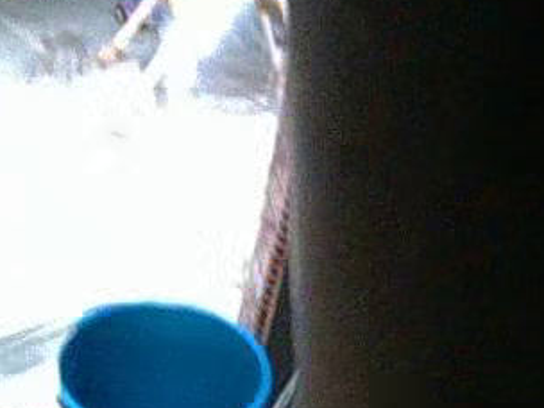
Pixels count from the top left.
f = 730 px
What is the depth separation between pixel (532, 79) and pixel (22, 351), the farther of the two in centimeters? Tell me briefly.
Looks like 121.7cm.
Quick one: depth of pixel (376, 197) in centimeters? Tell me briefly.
Its depth is about 6.6cm.
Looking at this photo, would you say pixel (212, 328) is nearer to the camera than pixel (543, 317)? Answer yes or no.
no
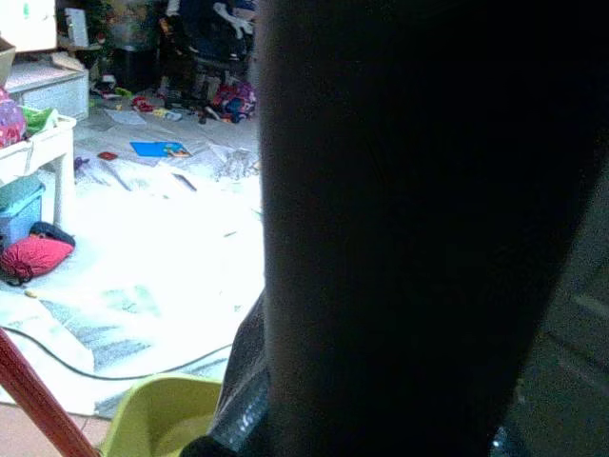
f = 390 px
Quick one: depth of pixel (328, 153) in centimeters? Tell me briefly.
Its depth is about 6.1cm.
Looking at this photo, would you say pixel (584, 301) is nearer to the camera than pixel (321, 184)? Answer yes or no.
no
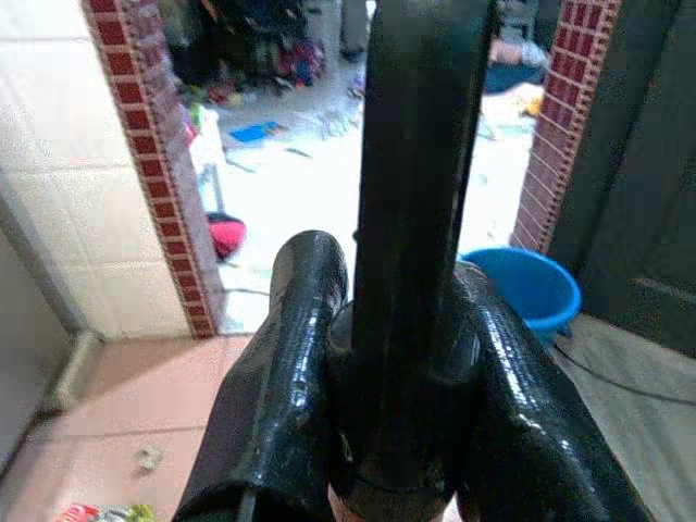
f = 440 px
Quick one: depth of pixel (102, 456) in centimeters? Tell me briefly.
Its depth is about 89.5cm.
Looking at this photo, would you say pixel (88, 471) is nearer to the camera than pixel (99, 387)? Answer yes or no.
yes
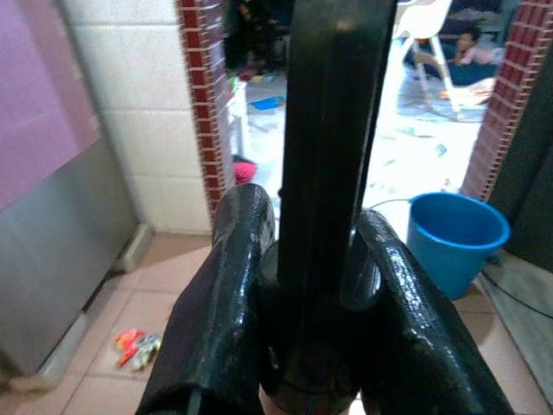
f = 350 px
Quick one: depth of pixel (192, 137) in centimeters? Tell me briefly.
Its depth is about 109.1cm.
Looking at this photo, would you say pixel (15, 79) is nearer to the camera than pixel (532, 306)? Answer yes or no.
yes
